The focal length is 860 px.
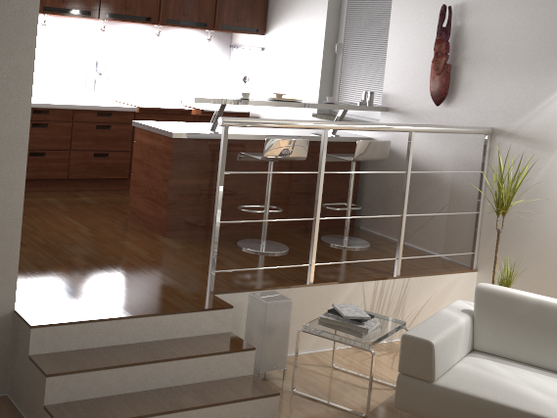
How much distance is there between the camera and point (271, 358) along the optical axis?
16.9 feet

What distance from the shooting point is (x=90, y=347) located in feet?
14.8

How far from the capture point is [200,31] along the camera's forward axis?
885cm

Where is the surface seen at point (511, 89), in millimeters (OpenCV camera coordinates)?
(1652, -857, 6216)

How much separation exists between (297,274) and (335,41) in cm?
291

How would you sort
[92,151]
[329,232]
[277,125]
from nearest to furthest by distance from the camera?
[277,125]
[329,232]
[92,151]

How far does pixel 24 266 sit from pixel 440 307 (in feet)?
9.67

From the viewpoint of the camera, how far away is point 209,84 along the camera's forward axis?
9.06 m

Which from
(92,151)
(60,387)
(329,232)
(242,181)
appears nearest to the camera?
(60,387)

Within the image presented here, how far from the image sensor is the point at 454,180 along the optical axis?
6.69m

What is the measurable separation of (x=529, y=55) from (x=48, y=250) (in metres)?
3.57

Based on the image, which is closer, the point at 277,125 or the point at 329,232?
the point at 277,125

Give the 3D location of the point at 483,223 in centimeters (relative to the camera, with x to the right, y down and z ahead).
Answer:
(148, 9, 649)

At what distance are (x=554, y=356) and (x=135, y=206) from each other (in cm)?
336

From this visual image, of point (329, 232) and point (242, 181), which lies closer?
point (242, 181)

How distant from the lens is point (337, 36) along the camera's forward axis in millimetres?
7930

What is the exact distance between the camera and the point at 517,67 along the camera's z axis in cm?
616

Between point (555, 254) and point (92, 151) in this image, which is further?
point (92, 151)

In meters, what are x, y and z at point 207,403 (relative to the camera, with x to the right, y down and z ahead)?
(-0.36, 0.96, 4.42)

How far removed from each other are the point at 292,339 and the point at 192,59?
4123mm

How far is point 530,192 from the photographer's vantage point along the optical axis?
6148 millimetres

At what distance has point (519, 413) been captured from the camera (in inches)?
168

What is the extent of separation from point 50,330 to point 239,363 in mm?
1050
